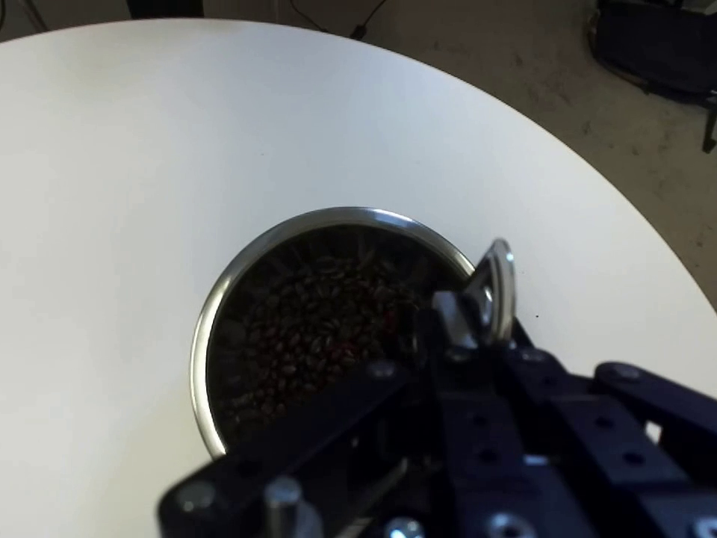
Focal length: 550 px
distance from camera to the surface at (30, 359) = 0.373 meters
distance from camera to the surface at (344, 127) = 0.447 meters
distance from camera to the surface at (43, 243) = 0.389 meters
